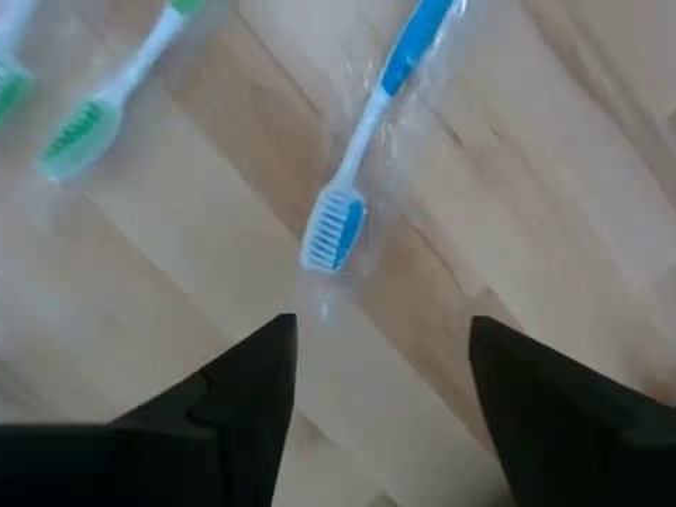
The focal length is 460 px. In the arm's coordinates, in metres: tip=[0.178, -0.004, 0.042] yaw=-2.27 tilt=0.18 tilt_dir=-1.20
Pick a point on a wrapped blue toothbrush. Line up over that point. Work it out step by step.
Wrapped blue toothbrush: at (378, 135)
Where the gripper would land: (356, 274)
Gap right in the picture ≈ 0.006 m
Gap up in the picture ≈ 0.050 m
Picture right, in the arm's axes = (cos(yaw), sin(yaw)) = (cos(-2.27), sin(-2.27)) = (-0.644, -0.765)
Picture up, in the arm's axes = (-sin(yaw), cos(yaw)) = (0.765, -0.644)
Move = gap right · picture right + gap up · picture up = 0.006 · (-0.644, -0.765) + 0.050 · (0.765, -0.644) = (0.034, -0.037) m
Goal = tip + move = (0.178, -0.004) + (0.034, -0.037) = (0.212, -0.041) m
Length of the move = √(0.034² + (-0.037)²) = 0.050 m
Lined up before moving (within 0.02 m)? 0.050 ≥ 0.02, so no
